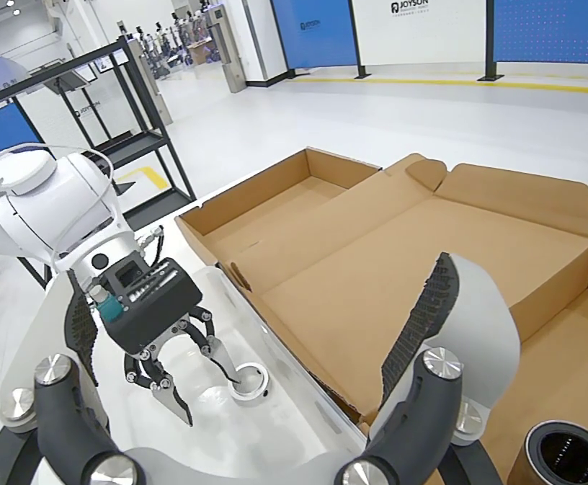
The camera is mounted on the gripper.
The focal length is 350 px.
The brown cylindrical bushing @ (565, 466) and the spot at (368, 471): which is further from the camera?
The brown cylindrical bushing @ (565, 466), by depth.
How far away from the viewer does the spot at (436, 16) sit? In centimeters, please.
Estimated at 307.5 cm.
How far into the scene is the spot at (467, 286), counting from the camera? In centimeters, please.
Somewhere near 9.0 cm.
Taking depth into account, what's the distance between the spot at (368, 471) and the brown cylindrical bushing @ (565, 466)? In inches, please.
They're about 10.9 in apart.
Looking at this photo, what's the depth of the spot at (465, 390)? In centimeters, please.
Estimated at 8.4 cm.
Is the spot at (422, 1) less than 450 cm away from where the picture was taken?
yes
